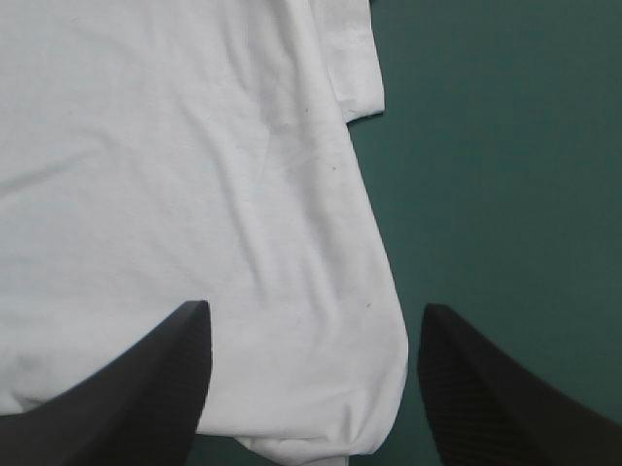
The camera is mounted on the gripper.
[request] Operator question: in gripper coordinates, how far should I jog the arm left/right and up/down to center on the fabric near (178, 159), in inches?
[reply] left 4.5 / down 1.2
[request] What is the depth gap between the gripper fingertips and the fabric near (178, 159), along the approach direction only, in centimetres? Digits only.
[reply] 29.5
